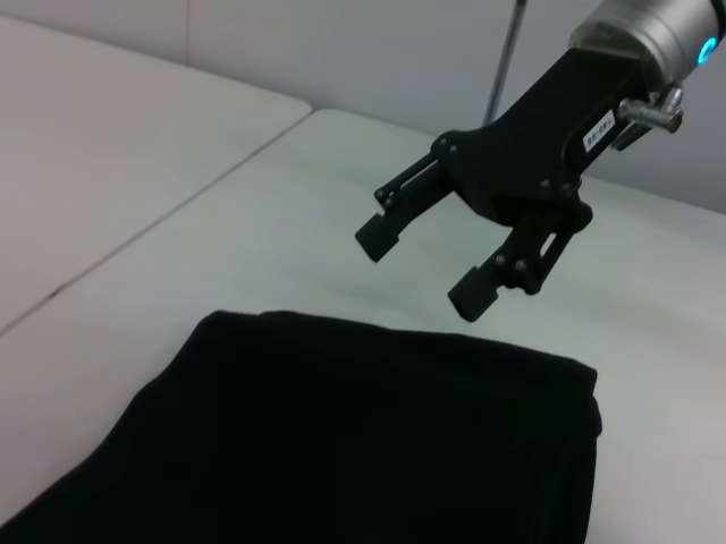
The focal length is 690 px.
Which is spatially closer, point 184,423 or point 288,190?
point 184,423

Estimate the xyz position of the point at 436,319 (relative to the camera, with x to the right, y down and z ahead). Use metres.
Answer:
(0.058, 0.031, 0.495)

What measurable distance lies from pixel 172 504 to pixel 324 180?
39.5cm

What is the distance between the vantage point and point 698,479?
0.399 meters

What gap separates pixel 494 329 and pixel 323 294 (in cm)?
12.5

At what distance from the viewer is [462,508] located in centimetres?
34.5

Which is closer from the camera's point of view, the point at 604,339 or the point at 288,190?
the point at 604,339

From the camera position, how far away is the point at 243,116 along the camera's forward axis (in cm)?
76.2

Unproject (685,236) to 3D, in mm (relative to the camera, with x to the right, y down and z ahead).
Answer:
(323, -39, 682)

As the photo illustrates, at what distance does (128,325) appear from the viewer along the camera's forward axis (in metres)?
0.434

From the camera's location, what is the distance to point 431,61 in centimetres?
78.3

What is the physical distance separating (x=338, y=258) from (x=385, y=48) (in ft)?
1.154

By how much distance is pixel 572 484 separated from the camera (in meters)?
0.370

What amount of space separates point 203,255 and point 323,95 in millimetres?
389

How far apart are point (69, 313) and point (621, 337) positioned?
0.382 m

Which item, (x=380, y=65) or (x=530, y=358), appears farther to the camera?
(x=380, y=65)

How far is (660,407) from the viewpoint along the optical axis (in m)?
0.450

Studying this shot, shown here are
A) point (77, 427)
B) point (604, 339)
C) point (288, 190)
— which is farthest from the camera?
point (288, 190)

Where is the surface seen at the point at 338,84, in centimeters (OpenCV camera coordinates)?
(-2.0, -22.9, 82.7)

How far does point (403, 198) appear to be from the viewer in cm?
37.4

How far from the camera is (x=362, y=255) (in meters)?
0.554

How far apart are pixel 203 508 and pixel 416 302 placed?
0.770 ft

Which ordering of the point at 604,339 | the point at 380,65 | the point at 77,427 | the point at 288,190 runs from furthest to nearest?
the point at 380,65 > the point at 288,190 > the point at 604,339 > the point at 77,427
